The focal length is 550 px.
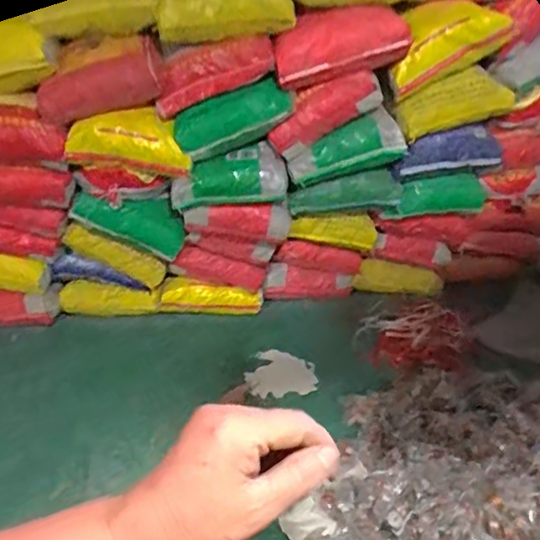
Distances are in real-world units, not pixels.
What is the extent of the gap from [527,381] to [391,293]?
63.3cm

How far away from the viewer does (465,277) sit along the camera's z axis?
2.22m

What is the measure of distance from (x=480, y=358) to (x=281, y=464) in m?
1.70

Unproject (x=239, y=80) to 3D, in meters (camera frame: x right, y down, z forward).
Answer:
(-0.089, -0.547, 1.581)

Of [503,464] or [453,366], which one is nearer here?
[503,464]

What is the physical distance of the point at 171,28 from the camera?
1.45 metres

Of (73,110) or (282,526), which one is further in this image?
(73,110)

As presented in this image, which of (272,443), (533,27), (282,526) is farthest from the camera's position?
(533,27)

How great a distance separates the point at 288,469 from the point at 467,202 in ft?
5.91

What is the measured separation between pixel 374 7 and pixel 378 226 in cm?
72.4

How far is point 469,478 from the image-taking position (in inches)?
53.49

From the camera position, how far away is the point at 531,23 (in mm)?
1591

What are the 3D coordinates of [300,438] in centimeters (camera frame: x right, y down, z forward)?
(1.8, 9.8, 31.8)

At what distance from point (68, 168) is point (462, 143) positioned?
4.134ft

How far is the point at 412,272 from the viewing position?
2190 millimetres

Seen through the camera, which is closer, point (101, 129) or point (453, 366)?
point (101, 129)

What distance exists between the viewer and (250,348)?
91.95 inches

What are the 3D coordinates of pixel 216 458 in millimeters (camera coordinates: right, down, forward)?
(-28, 100, 289)

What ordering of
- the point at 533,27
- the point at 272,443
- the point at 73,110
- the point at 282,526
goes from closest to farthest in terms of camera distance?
1. the point at 272,443
2. the point at 282,526
3. the point at 533,27
4. the point at 73,110

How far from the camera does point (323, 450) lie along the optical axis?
32.0 cm

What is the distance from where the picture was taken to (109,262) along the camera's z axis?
199.1 cm

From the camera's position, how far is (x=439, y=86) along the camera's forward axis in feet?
5.41

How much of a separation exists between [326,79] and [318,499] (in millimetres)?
1141
